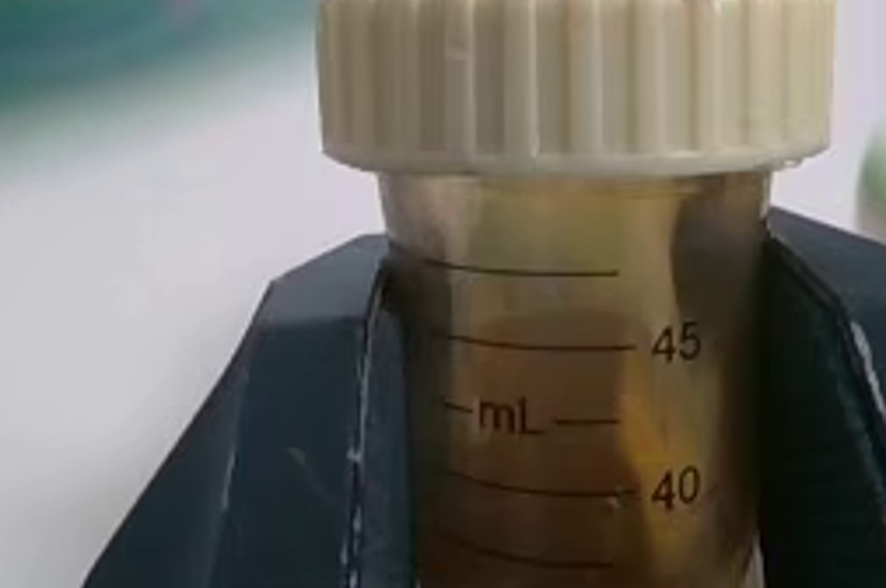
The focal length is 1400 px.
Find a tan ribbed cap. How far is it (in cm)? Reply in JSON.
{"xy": [464, 64], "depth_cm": 8.3}
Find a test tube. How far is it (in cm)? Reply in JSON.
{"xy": [572, 127], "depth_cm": 8.1}
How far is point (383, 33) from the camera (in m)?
0.086
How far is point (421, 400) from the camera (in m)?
0.091
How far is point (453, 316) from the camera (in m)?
0.088
